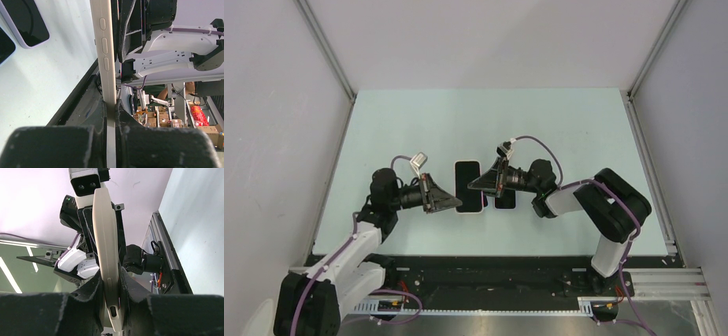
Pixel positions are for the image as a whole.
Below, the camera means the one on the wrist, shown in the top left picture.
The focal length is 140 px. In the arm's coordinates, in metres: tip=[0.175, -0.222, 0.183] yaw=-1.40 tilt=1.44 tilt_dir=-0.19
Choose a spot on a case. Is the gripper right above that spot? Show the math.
Case: at (106, 52)
Where the gripper would land: (4, 109)
Error right in the picture ≈ -0.058 m (measured in the arm's xy plane; from this camera angle, the point appears right of the landing spot)
Error up in the picture ≈ 0.024 m
Picture right, in the arm's axes = (cos(yaw), sin(yaw)) = (cos(-1.40), sin(-1.40)) = (0.170, -0.985)
Picture up, in the arm's axes = (-sin(yaw), cos(yaw)) = (0.985, 0.170)
Move = error right * picture right + error up * picture up = -0.058 * (0.170, -0.985) + 0.024 * (0.985, 0.170) = (0.014, 0.061) m
Goal = tip + move = (0.175, -0.222) + (0.014, 0.061) = (0.189, -0.161) m
Distance to move = sqrt(0.014^2 + 0.061^2) = 0.063 m
Lined up (within 0.02 m)? 0.063 >= 0.02, so no
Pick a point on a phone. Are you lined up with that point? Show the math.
Phone: at (26, 20)
Where the gripper would land: (4, 109)
Error right in the picture ≈ -0.005 m (measured in the arm's xy plane; from this camera angle, the point appears right of the landing spot)
Error up in the picture ≈ 0.162 m
Picture right, in the arm's axes = (cos(yaw), sin(yaw)) = (cos(-1.40), sin(-1.40)) = (0.170, -0.985)
Picture up, in the arm's axes = (-sin(yaw), cos(yaw)) = (0.985, 0.170)
Move = error right * picture right + error up * picture up = -0.005 * (0.170, -0.985) + 0.162 * (0.985, 0.170) = (0.159, 0.032) m
Goal = tip + move = (0.175, -0.222) + (0.159, 0.032) = (0.334, -0.190) m
Distance to move = sqrt(0.159^2 + 0.032^2) = 0.162 m
Lined up (within 0.02 m)? 0.162 >= 0.02, so no
